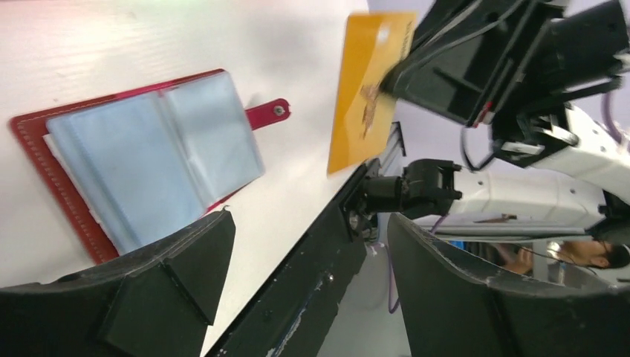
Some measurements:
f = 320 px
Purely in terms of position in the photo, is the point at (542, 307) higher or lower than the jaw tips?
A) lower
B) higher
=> A
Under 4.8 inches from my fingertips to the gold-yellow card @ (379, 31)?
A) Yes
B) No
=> A
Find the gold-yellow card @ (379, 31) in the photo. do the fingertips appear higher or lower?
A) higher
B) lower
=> B
